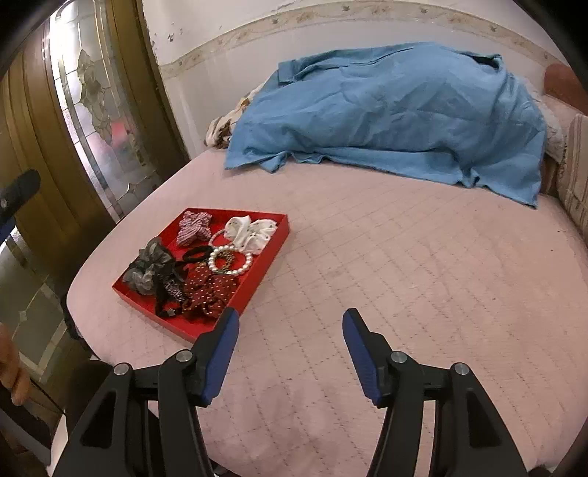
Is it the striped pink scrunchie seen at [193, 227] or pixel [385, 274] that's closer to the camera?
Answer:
Looks like pixel [385, 274].
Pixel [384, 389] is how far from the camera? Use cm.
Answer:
Estimated at 6.2 cm.
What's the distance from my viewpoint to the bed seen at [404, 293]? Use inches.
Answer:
10.1 in or so.
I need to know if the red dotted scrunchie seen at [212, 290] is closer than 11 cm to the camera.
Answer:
No
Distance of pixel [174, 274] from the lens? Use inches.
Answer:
Somewhere near 10.3 in.
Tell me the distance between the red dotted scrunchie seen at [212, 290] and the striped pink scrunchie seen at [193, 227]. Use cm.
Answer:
Just about 15.6 cm.
